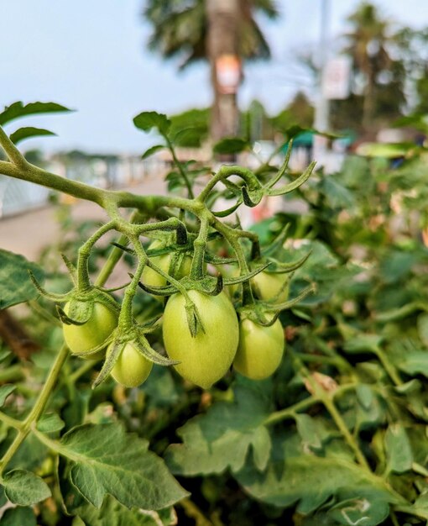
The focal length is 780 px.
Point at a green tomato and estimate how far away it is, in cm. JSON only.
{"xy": [205, 344], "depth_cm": 35.5}
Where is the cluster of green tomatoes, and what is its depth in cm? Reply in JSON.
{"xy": [177, 335], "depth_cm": 35.8}
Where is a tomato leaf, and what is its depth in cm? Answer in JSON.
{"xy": [310, 481], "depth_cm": 43.0}
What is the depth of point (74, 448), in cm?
38.5
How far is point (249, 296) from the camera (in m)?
0.385
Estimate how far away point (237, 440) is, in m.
0.444
